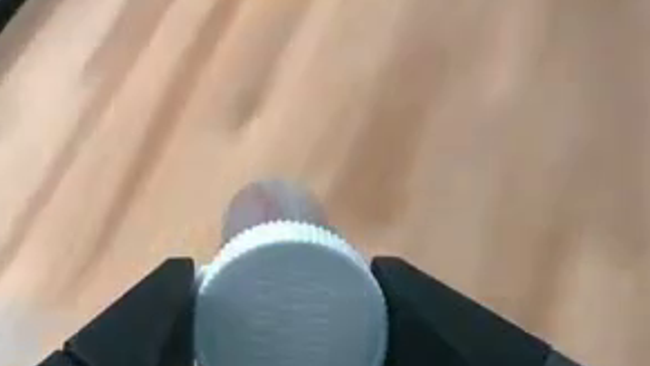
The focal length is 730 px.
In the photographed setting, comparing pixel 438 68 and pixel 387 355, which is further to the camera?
pixel 438 68

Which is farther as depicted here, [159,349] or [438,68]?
[438,68]

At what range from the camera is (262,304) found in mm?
96

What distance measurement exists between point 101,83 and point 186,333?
37.4cm

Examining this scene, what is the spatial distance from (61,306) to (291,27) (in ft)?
0.763

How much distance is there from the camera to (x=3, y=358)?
0.328 metres

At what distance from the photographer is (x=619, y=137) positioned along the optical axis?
43.6cm

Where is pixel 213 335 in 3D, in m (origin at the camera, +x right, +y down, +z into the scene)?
(-0.015, 0.020, 0.095)

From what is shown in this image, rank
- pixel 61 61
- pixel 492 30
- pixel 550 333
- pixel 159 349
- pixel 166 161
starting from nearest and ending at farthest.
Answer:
1. pixel 159 349
2. pixel 550 333
3. pixel 166 161
4. pixel 61 61
5. pixel 492 30

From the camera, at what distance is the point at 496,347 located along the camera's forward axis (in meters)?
0.079

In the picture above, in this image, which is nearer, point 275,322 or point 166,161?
point 275,322

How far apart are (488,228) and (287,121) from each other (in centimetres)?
12.7

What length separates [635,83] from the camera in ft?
1.516

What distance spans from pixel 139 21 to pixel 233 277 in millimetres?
406

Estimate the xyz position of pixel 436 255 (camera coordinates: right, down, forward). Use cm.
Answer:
(5.5, 3.7, 38.1)

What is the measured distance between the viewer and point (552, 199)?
40.7cm

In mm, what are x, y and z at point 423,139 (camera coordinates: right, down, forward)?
(54, -25, 425)

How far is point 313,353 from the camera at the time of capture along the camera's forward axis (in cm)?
9.8

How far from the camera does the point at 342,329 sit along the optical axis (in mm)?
98

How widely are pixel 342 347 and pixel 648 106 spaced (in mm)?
405

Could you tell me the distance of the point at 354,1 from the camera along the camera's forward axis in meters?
0.490

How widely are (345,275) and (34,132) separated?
357 mm

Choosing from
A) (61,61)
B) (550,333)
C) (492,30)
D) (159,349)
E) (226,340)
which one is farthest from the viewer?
(492,30)
